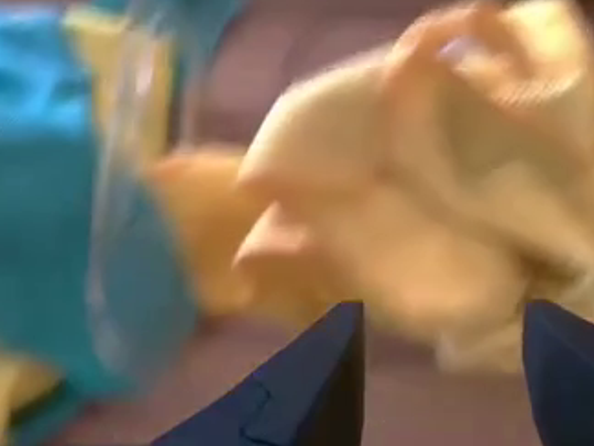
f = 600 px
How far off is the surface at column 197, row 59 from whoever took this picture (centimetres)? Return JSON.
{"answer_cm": 30.7}
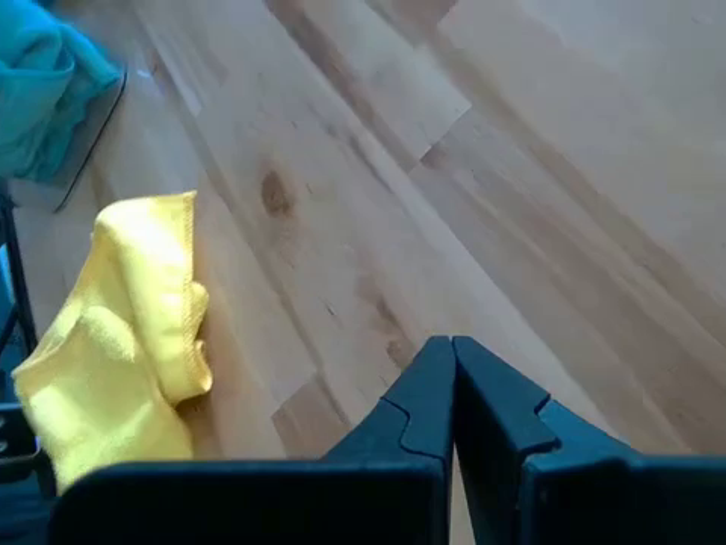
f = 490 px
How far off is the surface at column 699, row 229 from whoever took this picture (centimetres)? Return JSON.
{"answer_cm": 15.4}
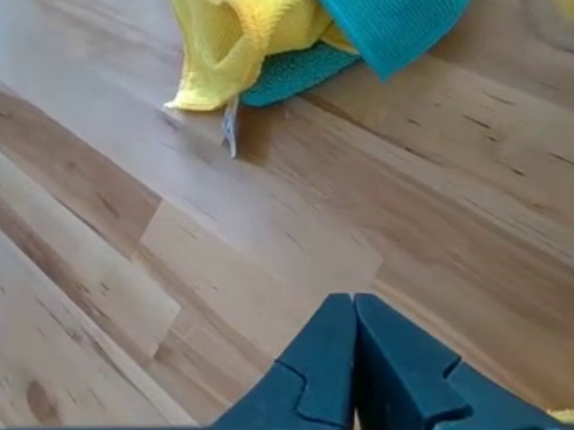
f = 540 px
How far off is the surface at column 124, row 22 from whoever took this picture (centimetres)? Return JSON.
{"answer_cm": 36.7}
